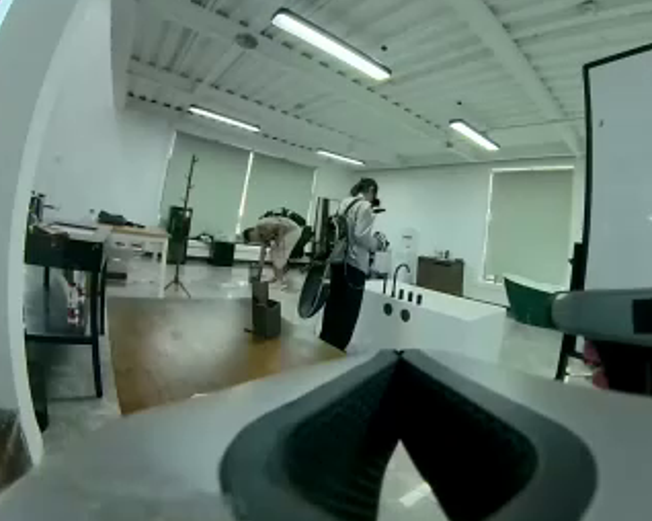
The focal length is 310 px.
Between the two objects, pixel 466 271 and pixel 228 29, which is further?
pixel 466 271

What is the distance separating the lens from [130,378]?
0.629m

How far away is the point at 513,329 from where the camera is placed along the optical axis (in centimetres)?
365.7

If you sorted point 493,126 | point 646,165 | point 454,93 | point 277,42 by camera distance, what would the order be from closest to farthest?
point 646,165, point 277,42, point 454,93, point 493,126

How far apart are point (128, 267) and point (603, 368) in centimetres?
547.9

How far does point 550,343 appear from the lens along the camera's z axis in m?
3.065

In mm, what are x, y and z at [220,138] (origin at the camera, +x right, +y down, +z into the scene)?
(-1950, -2092, 5227)

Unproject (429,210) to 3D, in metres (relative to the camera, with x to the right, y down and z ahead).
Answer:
(1.725, -0.810, 4.942)

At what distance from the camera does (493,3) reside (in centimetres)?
152.9

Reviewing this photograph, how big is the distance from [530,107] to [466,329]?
2881mm

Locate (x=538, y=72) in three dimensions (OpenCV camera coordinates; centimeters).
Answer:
(204.7, -178.0, 219.3)

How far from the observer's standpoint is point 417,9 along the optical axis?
1837 mm

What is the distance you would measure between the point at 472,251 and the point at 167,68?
5.376 m

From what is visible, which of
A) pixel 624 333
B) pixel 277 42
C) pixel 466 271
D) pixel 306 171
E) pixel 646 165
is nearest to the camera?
pixel 624 333

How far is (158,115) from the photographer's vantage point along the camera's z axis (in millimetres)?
5020

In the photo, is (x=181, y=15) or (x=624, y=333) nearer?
(x=624, y=333)

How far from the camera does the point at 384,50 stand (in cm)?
250.4

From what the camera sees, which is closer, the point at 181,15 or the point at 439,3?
the point at 439,3

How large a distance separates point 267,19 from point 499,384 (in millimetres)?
3178

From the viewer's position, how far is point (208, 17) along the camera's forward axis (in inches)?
89.50

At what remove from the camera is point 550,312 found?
0.548 ft

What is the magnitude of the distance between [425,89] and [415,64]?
0.520m

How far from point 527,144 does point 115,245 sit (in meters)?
7.234
